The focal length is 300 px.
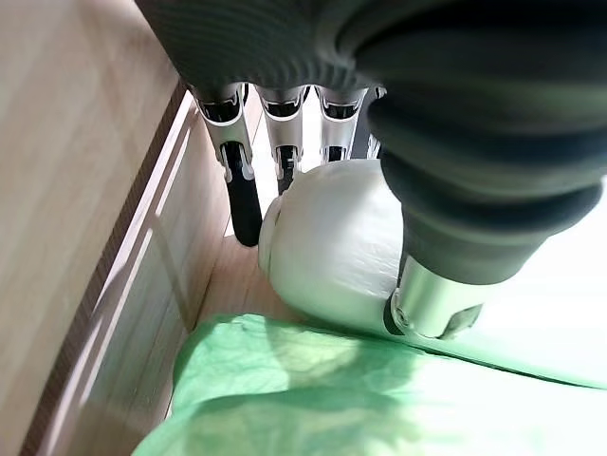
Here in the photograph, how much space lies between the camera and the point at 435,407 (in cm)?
10.2

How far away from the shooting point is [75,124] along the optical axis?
0.061 meters

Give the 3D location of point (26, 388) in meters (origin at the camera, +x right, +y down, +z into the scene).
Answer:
(-0.060, 0.030, 0.063)

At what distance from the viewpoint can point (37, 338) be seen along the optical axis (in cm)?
6.3

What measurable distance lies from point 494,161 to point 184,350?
12.3cm

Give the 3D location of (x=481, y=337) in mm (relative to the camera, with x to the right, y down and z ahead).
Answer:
(69, 37, 121)

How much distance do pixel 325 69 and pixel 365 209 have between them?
6.2 cm

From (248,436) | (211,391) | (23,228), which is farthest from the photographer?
(211,391)

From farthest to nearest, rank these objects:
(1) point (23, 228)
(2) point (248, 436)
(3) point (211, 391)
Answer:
(3) point (211, 391), (2) point (248, 436), (1) point (23, 228)

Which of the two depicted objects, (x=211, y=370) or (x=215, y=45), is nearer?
(x=215, y=45)

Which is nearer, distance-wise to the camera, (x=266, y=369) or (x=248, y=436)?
(x=248, y=436)

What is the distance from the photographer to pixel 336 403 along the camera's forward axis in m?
0.098

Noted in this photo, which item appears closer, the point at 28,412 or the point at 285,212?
the point at 28,412

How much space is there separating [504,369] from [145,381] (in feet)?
0.467

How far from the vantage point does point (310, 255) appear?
0.122 m

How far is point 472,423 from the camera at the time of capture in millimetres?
100

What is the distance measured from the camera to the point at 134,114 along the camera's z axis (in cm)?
7.7

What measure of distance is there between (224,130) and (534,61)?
0.096 m

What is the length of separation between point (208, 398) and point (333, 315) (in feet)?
0.178

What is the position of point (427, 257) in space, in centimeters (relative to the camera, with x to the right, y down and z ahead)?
(2.8, 0.3, 7.2)

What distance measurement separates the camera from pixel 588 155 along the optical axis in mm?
44

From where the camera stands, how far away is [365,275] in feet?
0.383

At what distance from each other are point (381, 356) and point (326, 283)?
1.42 inches
